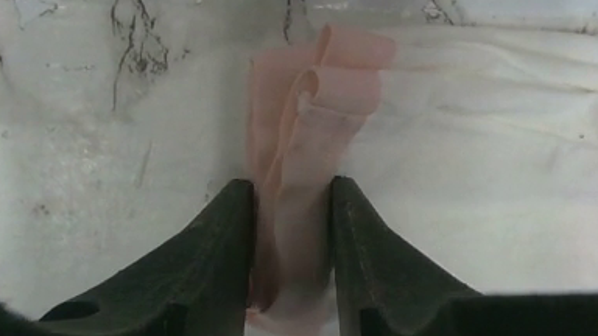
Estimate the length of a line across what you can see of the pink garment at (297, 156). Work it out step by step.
True span ≈ 7.6 cm
Edge pixels: (254, 323), (331, 26)
Apparent span = sqrt((331 - 254)^2 + (323 - 26)^2) = 307 px
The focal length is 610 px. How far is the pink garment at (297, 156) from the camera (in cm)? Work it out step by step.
Depth = focal length * true span / apparent span = 610 * 7.6 / 307 = 15.1 cm
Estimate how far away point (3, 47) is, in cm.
14.2
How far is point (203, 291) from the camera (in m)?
0.085
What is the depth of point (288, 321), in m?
0.153
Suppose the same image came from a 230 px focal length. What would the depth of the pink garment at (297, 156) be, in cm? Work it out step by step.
Depth = focal length * true span / apparent span = 230 * 7.6 / 307 = 5.7 cm
